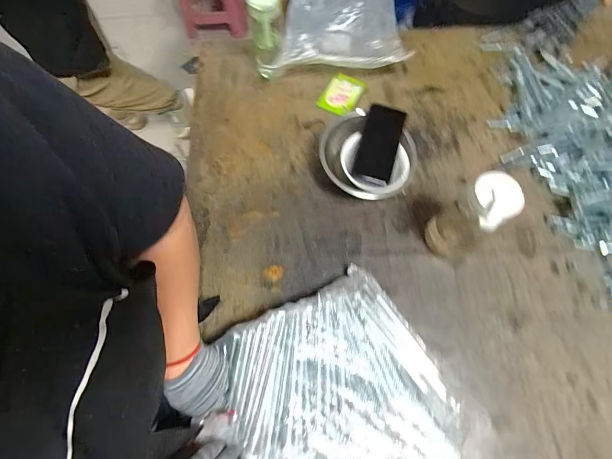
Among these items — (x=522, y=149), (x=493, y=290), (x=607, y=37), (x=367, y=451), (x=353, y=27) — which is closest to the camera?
(x=367, y=451)

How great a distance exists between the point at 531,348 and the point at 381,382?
30.3cm

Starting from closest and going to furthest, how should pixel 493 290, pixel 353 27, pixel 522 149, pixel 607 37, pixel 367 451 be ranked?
1. pixel 367 451
2. pixel 493 290
3. pixel 522 149
4. pixel 353 27
5. pixel 607 37

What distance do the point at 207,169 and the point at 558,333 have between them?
74.1 centimetres

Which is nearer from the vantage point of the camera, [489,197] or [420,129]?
[489,197]

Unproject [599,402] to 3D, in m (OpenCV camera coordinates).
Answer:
(0.472, 0.278, 0.589)

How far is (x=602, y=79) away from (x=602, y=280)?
455 mm

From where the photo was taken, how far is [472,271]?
2.197ft

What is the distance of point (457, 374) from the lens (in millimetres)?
608

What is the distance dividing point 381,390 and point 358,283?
16.7cm

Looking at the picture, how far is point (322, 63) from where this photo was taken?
0.770 metres

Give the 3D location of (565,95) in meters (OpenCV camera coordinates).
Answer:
(0.571, -0.296, 0.763)

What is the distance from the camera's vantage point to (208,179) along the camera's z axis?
0.724 m

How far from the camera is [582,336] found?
63.1cm

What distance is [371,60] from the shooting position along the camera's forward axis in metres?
0.760

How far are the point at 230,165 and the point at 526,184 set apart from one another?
0.618 meters

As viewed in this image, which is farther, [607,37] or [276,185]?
[607,37]

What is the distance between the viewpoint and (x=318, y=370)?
1.688 feet

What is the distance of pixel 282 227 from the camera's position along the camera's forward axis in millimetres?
702

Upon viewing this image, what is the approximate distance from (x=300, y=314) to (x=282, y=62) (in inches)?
22.00

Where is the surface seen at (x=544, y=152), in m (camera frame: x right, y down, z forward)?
(0.490, -0.160, 0.718)

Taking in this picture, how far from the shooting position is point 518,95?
2.707 ft

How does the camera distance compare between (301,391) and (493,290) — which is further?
(493,290)
